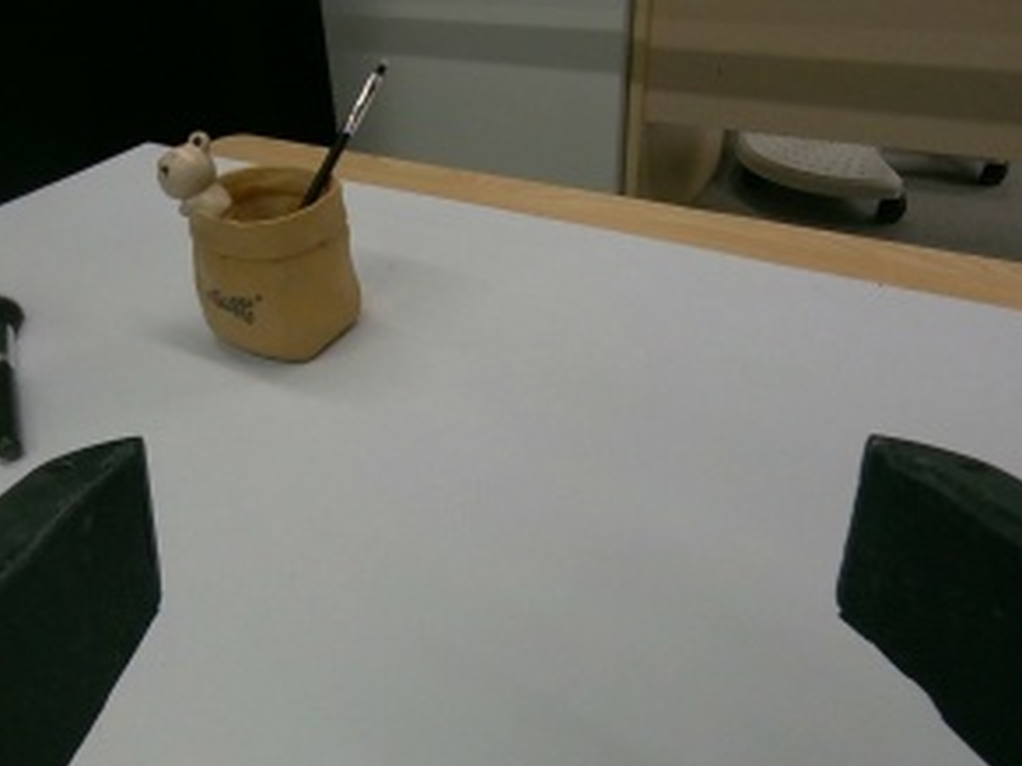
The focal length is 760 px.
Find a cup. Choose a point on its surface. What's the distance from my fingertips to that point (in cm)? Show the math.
Where the fingertips would meet: at (489, 463), depth: about 11.2 cm
Cup: at (274, 260), depth: about 35.1 cm
Ahead = object depth - fingertip depth = 35.1 - 11.2 = 23.9 cm
Right of the fingertips: about -8.0 cm
Down from the fingertips: about -8.0 cm
Total distance = sqrt(ahead^2 + right^2 + down^2) = sqrt(23.9^2 + (-8.0)^2 + (-8.0)^2) = 26.4 cm
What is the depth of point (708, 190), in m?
1.922
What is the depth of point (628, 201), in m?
0.543
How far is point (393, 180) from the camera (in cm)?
61.7
